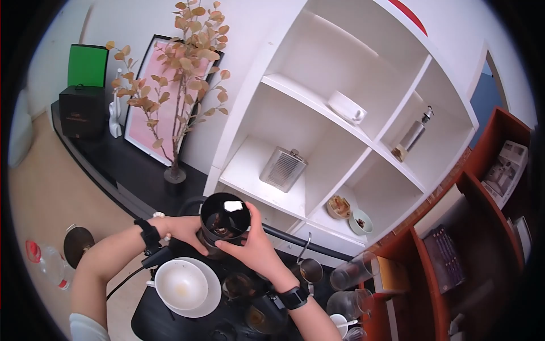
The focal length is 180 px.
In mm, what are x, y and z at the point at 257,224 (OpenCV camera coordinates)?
(-32, 93, 287)

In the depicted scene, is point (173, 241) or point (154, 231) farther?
point (173, 241)

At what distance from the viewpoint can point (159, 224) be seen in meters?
0.257

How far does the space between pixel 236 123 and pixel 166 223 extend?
0.309 meters

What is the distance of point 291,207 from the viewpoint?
626 mm

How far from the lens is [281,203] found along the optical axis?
61.5 centimetres

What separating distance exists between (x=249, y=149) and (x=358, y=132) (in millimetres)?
536

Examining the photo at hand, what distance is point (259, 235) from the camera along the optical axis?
0.904 feet

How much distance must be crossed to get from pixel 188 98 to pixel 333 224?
80.3cm

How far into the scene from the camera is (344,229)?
0.680 meters

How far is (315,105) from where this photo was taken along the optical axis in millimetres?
407

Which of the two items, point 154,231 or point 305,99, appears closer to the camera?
point 154,231

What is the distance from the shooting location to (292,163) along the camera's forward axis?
606 millimetres

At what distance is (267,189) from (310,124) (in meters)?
0.423

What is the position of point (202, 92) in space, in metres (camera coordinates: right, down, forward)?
(-0.299, -0.311, 0.613)

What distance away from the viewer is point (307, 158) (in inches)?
35.40

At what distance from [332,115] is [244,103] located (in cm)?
22.6

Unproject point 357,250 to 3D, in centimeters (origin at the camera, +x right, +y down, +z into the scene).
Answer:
(37.2, 36.9, 67.7)

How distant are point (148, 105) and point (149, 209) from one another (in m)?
0.506

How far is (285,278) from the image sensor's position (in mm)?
233
